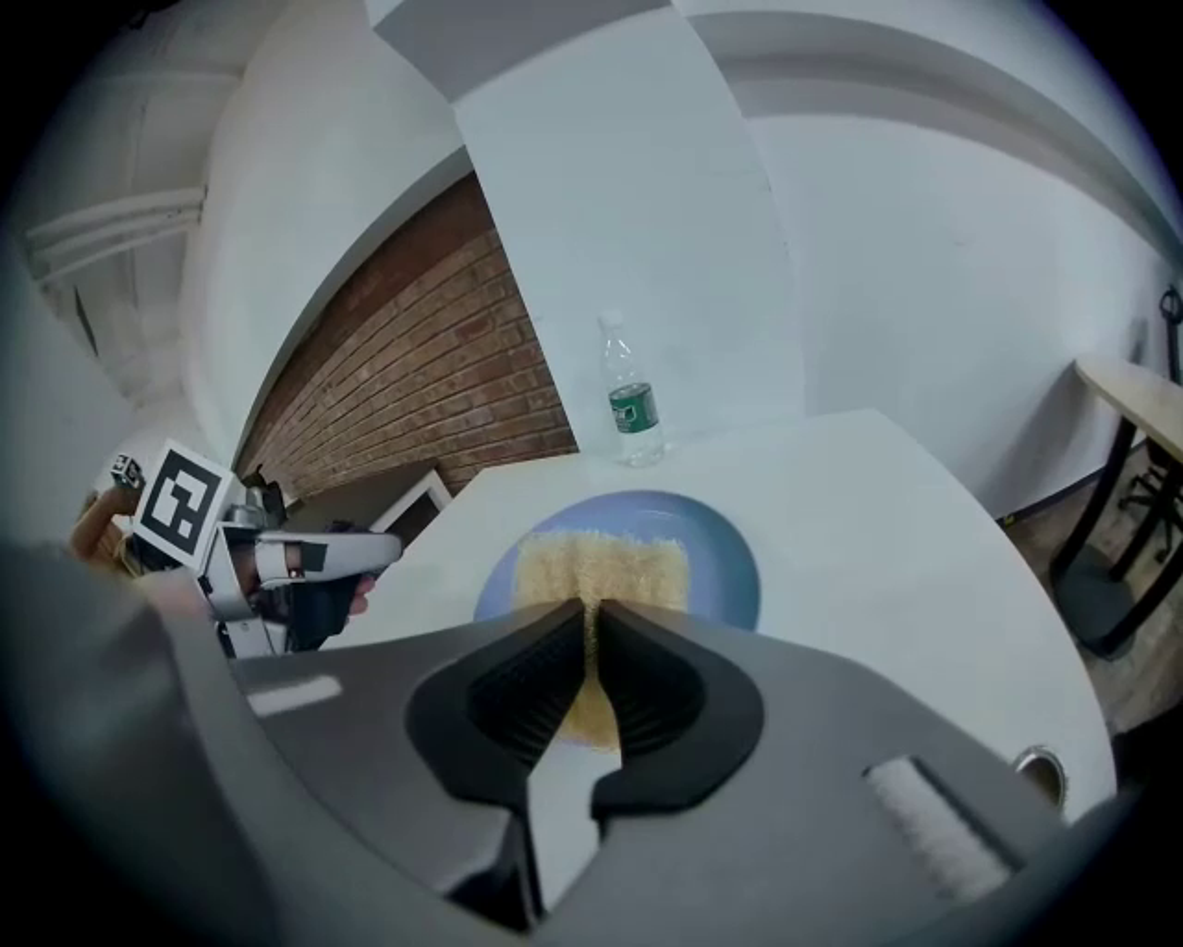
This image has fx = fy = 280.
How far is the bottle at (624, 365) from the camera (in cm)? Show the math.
Actual size ≈ 22.3 cm
Edges: (613, 311), (645, 465)
Size in the image = √((645 − 613)² + (465 − 311)²) = 157 px
Distance from the camera = focal length × actual size / size in the image = 280 × 22.3 / 157 = 39.8 cm
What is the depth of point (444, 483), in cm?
97.8
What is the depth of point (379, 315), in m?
0.69
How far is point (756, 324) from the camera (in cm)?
34.8
